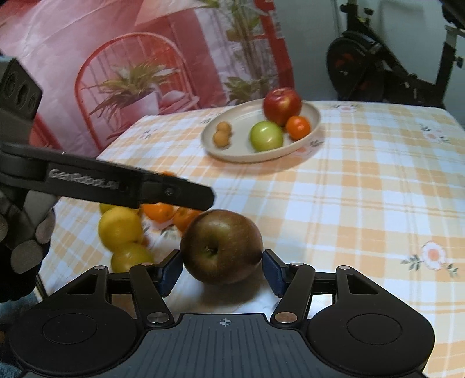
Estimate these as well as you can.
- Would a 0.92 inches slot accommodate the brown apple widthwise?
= no
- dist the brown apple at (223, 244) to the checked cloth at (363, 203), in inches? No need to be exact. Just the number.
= 6
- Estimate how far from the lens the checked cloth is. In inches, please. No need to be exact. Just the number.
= 7
